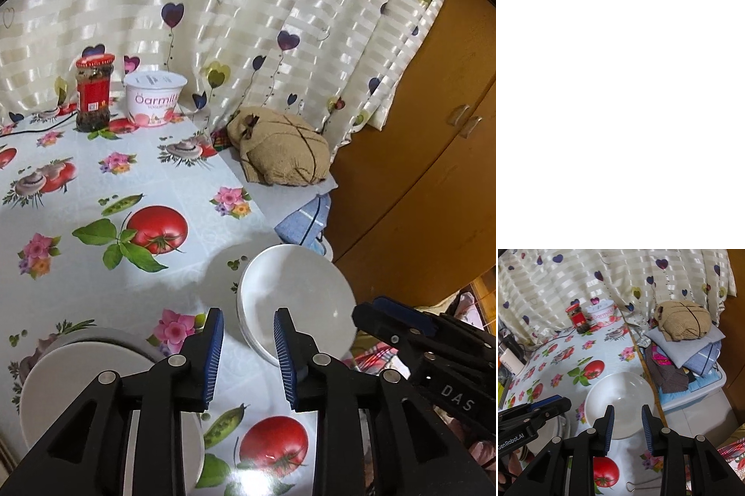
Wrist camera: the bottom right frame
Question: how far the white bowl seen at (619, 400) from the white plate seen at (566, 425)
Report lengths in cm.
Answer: 11.7

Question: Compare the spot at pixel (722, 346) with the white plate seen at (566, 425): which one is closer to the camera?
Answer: white plate seen at (566, 425)

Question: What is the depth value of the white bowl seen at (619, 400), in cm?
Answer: 20.5

